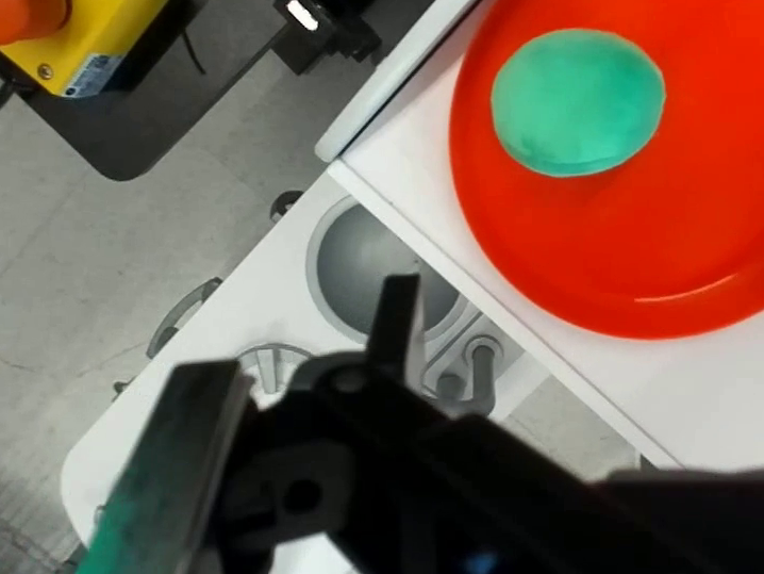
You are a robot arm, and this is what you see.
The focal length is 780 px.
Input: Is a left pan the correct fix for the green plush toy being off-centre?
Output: no
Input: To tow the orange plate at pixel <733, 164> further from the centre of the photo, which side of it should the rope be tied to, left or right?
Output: right
